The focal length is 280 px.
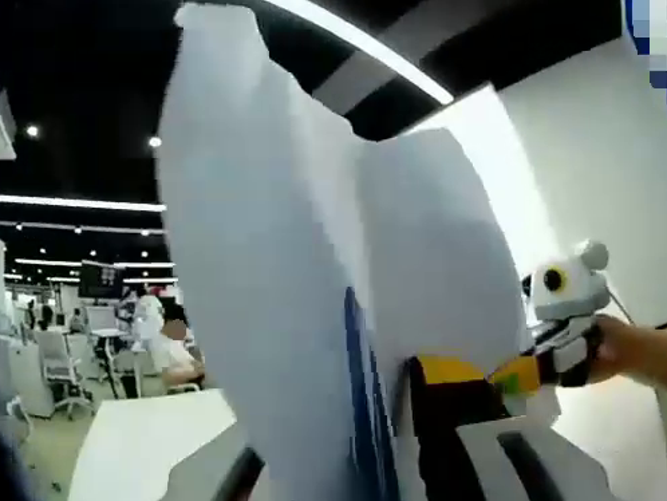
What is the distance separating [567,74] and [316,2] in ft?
7.661

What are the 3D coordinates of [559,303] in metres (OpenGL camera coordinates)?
(0.221, -0.060, -0.213)

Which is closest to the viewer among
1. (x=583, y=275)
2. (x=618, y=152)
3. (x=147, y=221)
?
(x=583, y=275)

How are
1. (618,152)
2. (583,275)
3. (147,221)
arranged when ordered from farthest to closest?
1. (147,221)
2. (618,152)
3. (583,275)

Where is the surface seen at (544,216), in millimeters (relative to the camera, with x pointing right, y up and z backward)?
(1796, 261, -1923)

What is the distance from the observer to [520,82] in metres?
1.946

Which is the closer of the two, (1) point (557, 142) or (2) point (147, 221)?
(1) point (557, 142)

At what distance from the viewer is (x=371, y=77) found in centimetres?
219.3

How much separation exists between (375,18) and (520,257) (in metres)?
2.401

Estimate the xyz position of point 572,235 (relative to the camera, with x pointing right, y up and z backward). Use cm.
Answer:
(197.3, 8.0, -173.5)

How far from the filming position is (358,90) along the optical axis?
7.754 feet

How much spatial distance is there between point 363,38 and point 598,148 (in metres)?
2.123

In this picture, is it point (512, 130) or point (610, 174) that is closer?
point (610, 174)

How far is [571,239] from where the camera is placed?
1747 millimetres

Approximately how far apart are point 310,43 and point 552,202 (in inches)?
96.94

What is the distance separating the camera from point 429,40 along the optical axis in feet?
6.157

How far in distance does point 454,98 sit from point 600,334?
10.111ft

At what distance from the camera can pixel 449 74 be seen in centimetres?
229.8

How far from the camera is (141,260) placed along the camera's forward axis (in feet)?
17.098

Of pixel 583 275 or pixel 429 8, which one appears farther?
pixel 429 8

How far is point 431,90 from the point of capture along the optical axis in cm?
207.0

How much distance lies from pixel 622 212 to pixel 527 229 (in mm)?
933

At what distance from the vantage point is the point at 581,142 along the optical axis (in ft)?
5.174
